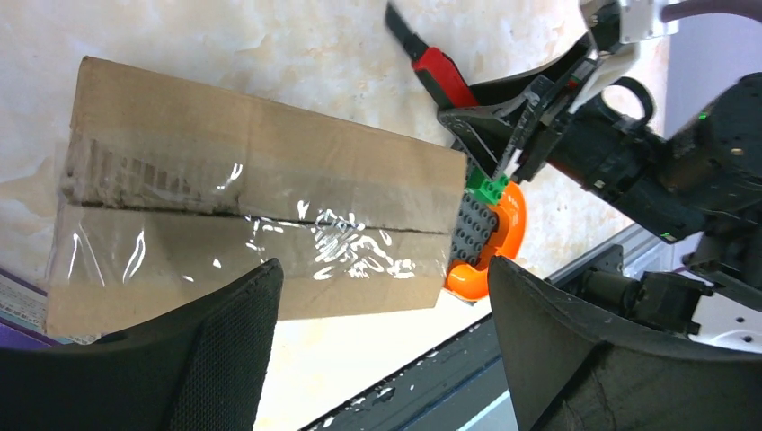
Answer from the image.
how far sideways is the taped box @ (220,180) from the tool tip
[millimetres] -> 63 millimetres left
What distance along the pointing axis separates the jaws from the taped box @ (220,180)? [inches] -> about 0.9 inches
